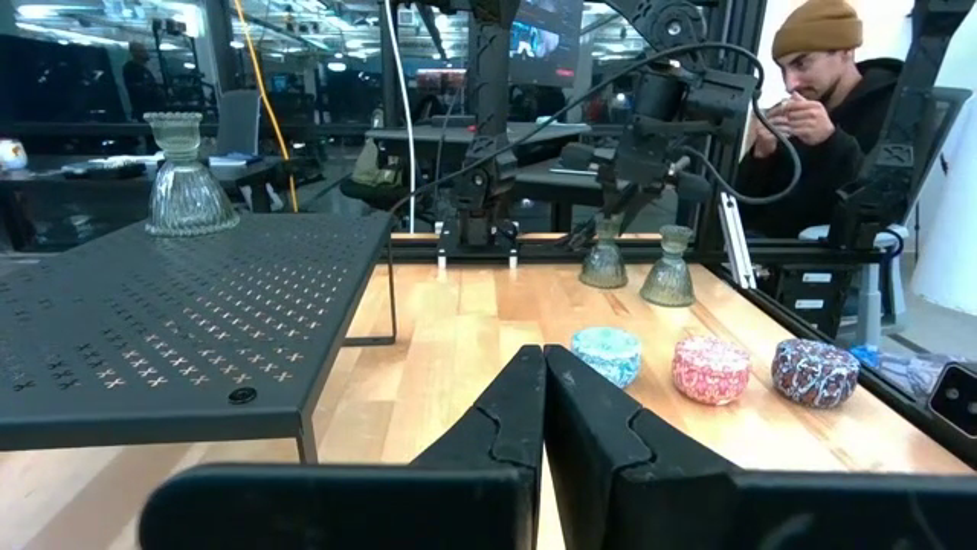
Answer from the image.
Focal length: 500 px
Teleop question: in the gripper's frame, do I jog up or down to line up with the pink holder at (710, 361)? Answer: down
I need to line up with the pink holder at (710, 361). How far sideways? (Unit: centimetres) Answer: right: 17.3
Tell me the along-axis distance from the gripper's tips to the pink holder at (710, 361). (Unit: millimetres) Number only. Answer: 272
